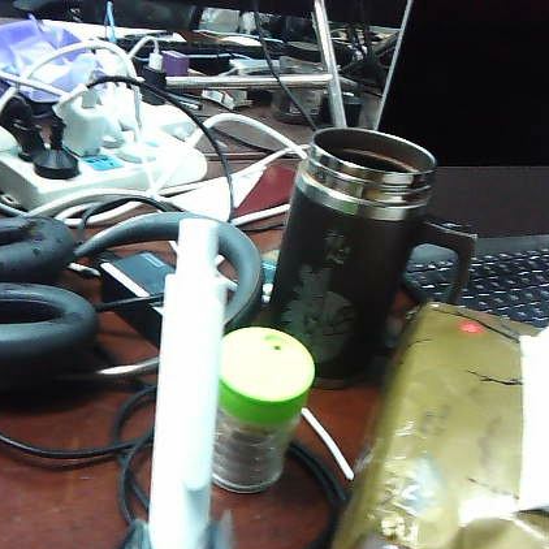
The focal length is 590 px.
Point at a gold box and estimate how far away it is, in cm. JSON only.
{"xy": [453, 455], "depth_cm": 23.7}
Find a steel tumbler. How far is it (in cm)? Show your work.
Location: (355, 260)
Endpoints: (345, 383), (402, 137)
Apparent size = √((402 - 345)² + (383 - 137)²) = 253 px
Actual size ≈ 16.3 cm
Distance from the camera = focal length · actual size / apparent size = 590 · 16.3 / 253 = 38.0 cm
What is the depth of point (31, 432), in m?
0.338
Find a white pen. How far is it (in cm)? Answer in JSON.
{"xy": [186, 392], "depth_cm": 9.8}
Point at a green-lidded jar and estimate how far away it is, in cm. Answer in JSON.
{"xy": [258, 410], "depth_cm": 27.7}
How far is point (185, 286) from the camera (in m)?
0.099
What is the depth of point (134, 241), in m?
0.468
